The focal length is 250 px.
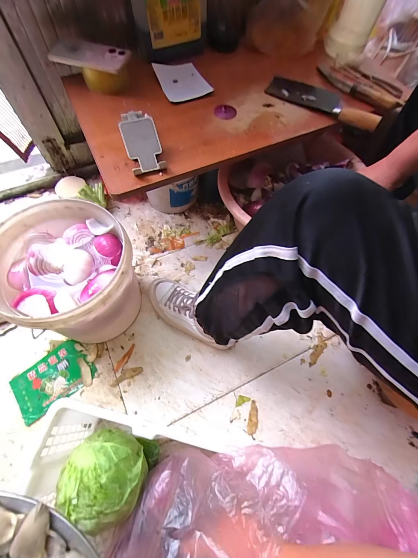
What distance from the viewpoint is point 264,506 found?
1.002 ft

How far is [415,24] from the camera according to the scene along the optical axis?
840mm

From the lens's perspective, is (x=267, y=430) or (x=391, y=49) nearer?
(x=267, y=430)

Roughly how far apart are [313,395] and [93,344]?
529 mm

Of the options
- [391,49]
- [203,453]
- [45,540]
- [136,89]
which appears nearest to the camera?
[45,540]

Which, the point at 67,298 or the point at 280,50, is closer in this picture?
the point at 67,298

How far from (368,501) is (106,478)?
385 millimetres

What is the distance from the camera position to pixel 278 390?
1.865 feet

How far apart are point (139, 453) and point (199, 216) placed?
62.4cm

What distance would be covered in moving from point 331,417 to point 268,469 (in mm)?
290

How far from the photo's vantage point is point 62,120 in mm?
714

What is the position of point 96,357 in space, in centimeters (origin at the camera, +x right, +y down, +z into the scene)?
(-26.4, 18.5, 58.1)

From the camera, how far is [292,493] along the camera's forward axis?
304 mm

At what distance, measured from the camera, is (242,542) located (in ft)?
0.964

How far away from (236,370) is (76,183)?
2.469 ft

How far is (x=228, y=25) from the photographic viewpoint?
0.653m

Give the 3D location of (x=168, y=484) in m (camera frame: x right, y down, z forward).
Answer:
(-0.065, 0.327, 0.394)

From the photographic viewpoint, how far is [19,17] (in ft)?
1.728

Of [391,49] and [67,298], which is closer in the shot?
[67,298]

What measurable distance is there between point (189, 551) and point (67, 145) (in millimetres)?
960

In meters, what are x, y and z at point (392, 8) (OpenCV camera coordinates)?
(0.588, -0.863, 0.789)

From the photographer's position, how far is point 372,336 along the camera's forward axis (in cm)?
23.3

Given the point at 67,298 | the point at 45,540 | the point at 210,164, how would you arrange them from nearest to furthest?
the point at 45,540 → the point at 67,298 → the point at 210,164
